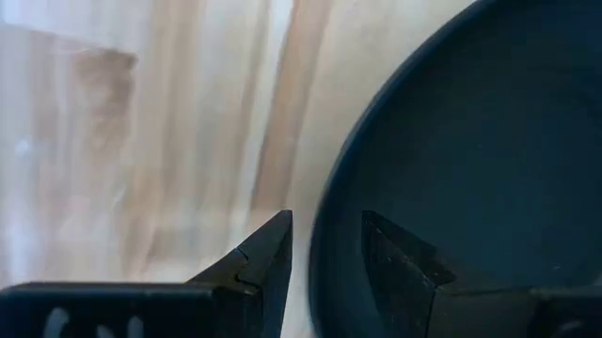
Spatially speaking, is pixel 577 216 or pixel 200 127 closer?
pixel 200 127

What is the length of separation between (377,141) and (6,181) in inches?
5.22

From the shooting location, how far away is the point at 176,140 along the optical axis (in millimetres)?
108

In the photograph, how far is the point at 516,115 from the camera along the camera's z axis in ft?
0.433

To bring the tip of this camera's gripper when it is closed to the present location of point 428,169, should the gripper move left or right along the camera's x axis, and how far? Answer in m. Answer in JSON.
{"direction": "right", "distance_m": 0.044}

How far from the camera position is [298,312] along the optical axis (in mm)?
144

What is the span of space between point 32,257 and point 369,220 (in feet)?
0.403

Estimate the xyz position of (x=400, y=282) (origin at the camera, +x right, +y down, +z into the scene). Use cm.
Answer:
(2.4, 2.7, 7.4)

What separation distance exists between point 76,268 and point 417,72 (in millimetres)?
151

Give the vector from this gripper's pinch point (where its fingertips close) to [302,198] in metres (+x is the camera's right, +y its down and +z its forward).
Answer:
(-0.010, -0.008, 0.015)

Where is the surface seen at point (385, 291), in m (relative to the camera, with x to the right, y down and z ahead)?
(0.023, 0.033, 0.083)

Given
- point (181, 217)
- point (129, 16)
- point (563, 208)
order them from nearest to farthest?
point (129, 16) < point (181, 217) < point (563, 208)

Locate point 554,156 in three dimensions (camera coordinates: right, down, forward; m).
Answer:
(0.118, -0.007, 0.142)

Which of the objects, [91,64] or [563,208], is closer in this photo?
[91,64]

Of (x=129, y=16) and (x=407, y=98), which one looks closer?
(x=129, y=16)

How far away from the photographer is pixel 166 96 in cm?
10.3

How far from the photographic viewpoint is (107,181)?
0.354 ft

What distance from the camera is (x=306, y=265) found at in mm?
136

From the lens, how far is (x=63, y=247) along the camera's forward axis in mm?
112

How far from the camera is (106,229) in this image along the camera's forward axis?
0.113 meters

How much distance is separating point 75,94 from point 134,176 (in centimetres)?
3.2

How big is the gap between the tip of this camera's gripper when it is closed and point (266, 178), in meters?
0.031

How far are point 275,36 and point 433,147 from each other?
0.259 feet

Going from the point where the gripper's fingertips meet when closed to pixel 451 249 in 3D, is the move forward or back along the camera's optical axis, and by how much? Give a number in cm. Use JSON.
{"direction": "forward", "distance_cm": 3.7}

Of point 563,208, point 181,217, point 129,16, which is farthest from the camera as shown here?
point 563,208

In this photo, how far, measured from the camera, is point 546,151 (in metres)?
0.140

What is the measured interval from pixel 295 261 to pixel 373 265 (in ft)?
0.168
